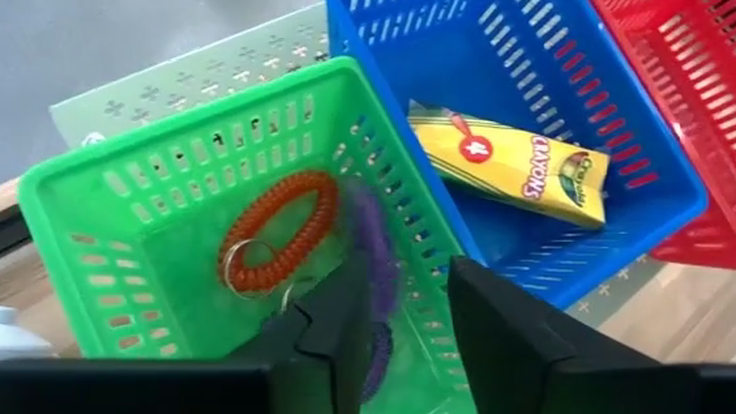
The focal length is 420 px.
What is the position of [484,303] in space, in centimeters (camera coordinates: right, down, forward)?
(2.2, 1.8, 7.9)

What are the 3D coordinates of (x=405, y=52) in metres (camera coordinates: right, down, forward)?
(0.019, -0.079, 0.217)

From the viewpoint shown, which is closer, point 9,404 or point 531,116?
point 9,404

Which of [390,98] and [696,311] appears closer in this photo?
[390,98]

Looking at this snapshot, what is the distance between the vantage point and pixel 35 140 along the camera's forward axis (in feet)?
3.546

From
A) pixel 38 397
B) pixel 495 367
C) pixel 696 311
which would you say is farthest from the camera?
pixel 696 311

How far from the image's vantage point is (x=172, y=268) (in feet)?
0.569

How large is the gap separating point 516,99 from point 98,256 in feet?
0.677

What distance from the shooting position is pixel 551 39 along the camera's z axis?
0.666 feet

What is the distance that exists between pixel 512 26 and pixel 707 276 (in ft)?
1.155

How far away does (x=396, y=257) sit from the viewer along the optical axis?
177 millimetres

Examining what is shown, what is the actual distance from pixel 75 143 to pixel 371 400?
16.6 centimetres

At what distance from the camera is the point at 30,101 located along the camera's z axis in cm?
110.0

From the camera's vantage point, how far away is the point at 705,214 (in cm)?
18.3

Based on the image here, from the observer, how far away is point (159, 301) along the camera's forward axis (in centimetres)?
16.4

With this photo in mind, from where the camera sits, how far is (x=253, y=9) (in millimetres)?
1309
